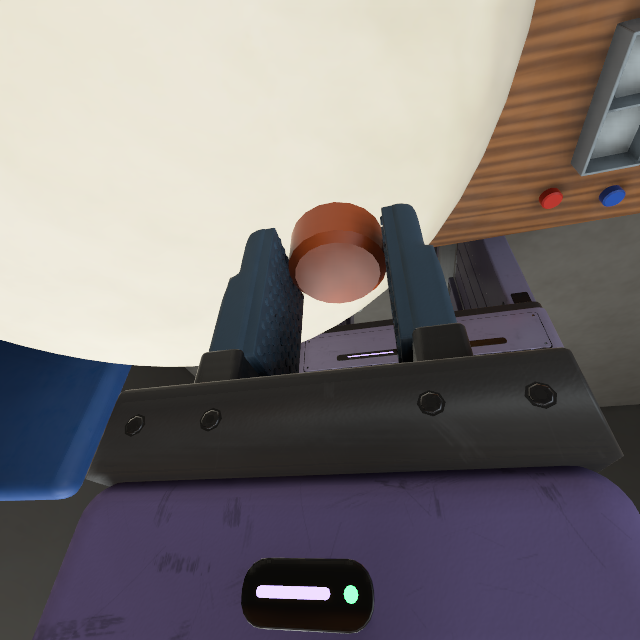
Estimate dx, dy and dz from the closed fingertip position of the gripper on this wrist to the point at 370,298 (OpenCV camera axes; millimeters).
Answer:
(60, -5, 320)

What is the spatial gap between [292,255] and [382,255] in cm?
3.1

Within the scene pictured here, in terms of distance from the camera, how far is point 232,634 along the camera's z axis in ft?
0.155

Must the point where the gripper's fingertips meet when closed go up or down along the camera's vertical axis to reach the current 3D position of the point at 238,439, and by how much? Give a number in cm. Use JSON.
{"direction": "down", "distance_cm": 4.6}

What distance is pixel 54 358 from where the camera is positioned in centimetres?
80.3

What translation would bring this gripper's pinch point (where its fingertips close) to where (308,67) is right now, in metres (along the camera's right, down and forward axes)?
(-0.014, -0.140, 0.093)

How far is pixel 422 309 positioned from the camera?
3.20 inches

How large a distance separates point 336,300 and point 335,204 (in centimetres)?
3.6

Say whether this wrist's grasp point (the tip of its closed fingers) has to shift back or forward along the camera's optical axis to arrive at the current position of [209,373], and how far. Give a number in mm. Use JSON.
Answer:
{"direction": "back", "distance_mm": 46}

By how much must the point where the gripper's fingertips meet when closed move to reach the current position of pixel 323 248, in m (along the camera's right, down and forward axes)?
(-0.005, 0.000, -0.016)

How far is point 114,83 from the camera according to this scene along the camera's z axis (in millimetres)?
227

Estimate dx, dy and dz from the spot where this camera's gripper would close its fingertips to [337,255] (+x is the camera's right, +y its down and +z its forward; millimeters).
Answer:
(-1, 2, -13)

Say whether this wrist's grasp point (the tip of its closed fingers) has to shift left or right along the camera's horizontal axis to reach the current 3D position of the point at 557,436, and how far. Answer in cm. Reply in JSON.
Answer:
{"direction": "right", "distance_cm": 3.1}

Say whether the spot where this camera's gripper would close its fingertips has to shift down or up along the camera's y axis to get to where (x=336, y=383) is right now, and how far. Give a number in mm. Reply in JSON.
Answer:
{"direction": "down", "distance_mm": 36}

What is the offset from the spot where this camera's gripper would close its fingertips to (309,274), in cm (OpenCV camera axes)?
(-1.0, 0.7, -0.6)

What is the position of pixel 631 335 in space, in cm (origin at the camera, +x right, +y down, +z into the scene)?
(198.5, 9.9, 218.1)

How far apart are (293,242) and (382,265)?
0.107 feet

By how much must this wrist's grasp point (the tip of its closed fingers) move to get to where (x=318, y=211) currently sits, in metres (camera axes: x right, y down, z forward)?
(-0.007, -0.015, -0.010)

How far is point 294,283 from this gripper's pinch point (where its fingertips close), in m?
0.019

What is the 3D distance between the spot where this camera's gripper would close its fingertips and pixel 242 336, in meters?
0.055
